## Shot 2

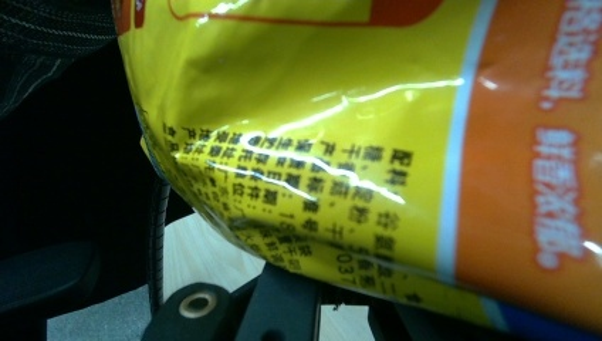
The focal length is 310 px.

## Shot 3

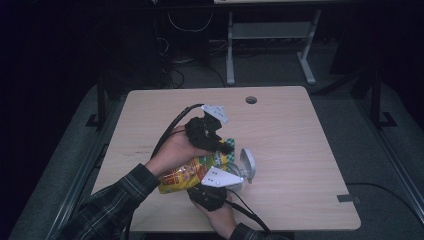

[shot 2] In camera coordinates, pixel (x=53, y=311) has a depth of 23.7 centimetres.
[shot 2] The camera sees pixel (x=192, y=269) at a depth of 29.4 centimetres.
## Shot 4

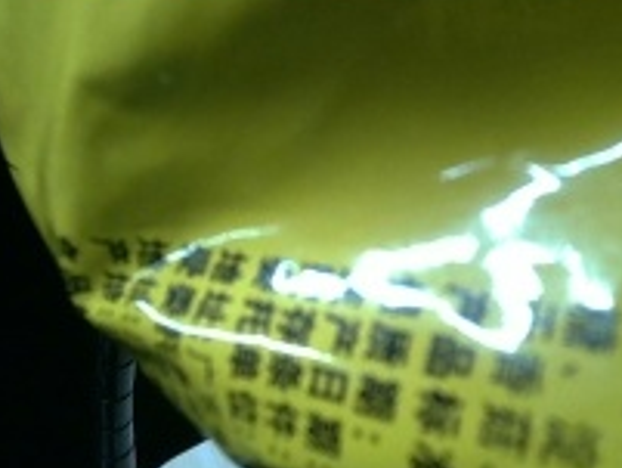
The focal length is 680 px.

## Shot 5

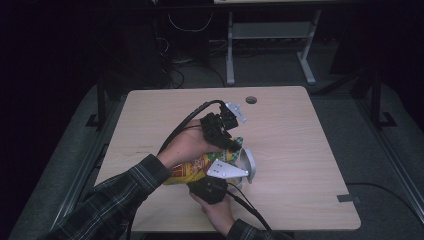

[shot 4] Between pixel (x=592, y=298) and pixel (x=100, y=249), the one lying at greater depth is pixel (x=100, y=249).
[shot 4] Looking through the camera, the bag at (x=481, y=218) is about 5.4 centimetres away.
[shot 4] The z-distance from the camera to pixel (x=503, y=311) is 5.1 centimetres.
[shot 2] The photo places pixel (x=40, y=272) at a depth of 25.1 centimetres.
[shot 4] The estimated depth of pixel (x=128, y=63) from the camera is 6.3 centimetres.
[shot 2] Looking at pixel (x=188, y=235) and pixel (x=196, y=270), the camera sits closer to pixel (x=196, y=270).
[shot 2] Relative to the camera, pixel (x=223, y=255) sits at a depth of 30.4 centimetres.
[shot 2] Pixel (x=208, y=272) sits 28.5 centimetres from the camera.
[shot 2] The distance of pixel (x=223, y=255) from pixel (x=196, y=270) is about 2.8 centimetres.
